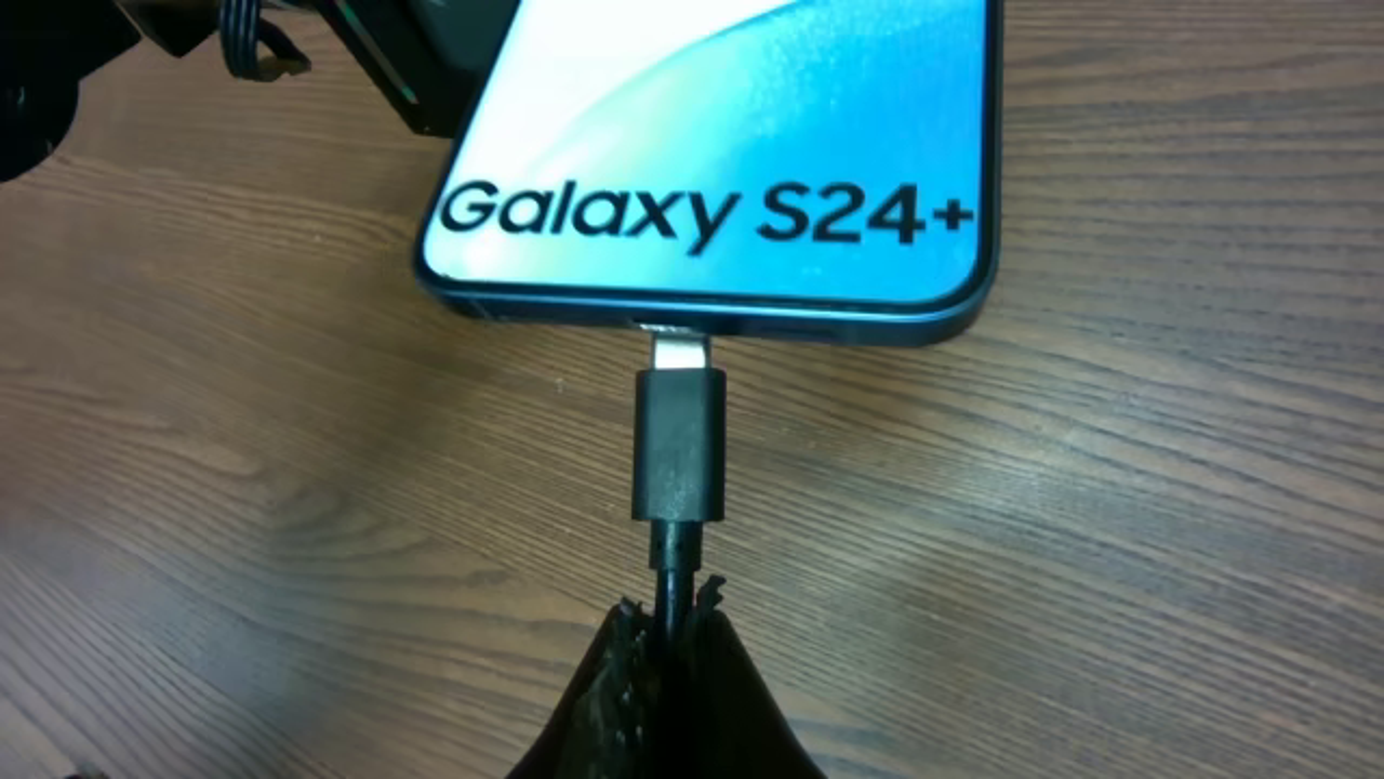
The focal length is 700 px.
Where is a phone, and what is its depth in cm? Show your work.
Location: (723, 176)
Endpoints: (446, 172), (997, 172)
Size in pixels = 997 - 446 = 551 px
Real size ≈ 7.3 cm
Distance = focal length × real size / size in pixels = 700 × 7.3 / 551 = 9.3 cm
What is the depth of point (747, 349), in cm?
31.2
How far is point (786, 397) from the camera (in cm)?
30.1
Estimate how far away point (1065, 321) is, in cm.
26.6
